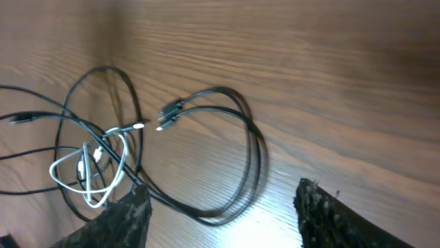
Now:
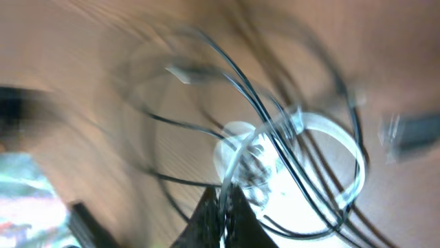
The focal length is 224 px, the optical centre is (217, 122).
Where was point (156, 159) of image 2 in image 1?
[63, 174]
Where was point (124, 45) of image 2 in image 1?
[44, 90]
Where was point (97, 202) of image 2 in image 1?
[21, 229]
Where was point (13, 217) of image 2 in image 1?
out of view
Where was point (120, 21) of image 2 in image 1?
[41, 74]
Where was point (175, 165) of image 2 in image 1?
[74, 175]
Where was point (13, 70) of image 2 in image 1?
out of view
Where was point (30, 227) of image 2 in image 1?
out of view
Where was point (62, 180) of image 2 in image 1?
out of view
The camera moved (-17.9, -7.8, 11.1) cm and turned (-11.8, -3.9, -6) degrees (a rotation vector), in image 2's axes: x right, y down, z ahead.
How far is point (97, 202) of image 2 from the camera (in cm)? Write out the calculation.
In image 1: (21, 229)
Lens distortion: small
With the camera's turn undone = (21, 229) rotated by (11.8, 3.9, 6) degrees = (51, 155)
Disparity in y = 155 - 202 = -47 px
Pixels from centre = 155 - 122 = 33 px
Depth = (focal length * move down - pixels from centre * move ahead) / disparity = (224 * (-7.8) - 33 * 11.1) / (-47) = (-1747.2 - 366.3) / (-47) = -2113.5 / (-47) = 45.0 cm
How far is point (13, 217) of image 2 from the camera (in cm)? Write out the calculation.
In image 1: out of view, so can't triangulate
Depth: about 78.5 cm
